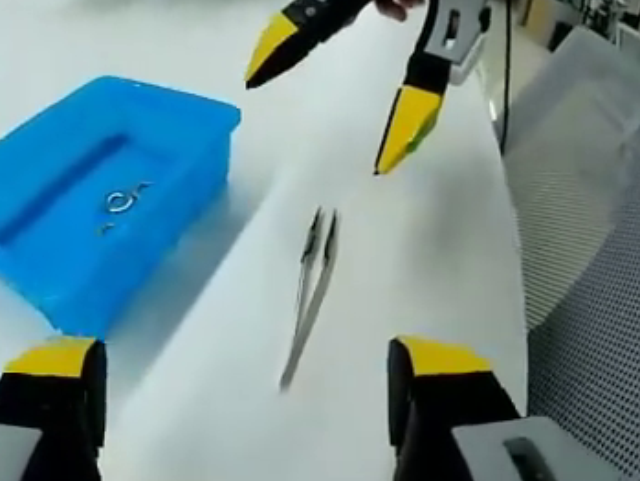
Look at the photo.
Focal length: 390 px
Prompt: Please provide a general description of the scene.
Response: A white surface holds a blue open-topped bin containing a few small items, including a ring-shaped one, with a slender pair of metallic tweezers lying to its right. Yellow-tipped gripper jaws are visible at the bottom edge, and another pair of yellow-tipped jaws extends from the top, near part of a hand. Grey mesh-like material and a cluttered background appear on the right.

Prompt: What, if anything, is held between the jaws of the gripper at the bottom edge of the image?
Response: The gripper at the bottom edge is not holding anything between its open jaws.

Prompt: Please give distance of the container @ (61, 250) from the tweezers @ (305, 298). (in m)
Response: 0.143 m

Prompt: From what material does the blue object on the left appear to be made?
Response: Blue plastic

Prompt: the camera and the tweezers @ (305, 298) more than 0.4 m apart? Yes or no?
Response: No

